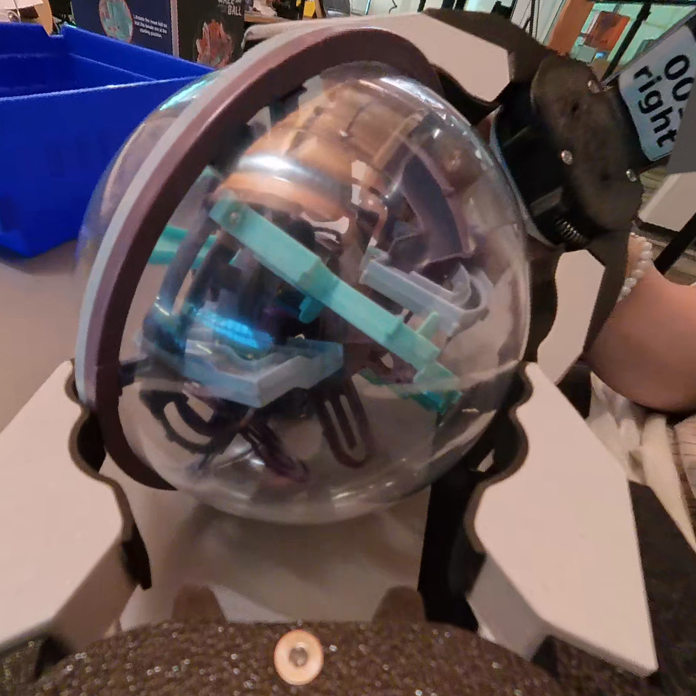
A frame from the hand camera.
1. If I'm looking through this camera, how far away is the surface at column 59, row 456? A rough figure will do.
Looks like 8 cm.
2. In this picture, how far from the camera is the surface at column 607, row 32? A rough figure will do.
The depth is 492 cm.
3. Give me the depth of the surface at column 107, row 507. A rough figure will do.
7 cm.
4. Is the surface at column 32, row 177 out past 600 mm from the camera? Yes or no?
No.
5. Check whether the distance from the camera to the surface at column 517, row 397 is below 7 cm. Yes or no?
No.
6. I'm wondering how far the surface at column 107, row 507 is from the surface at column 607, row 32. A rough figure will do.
It's about 648 cm.
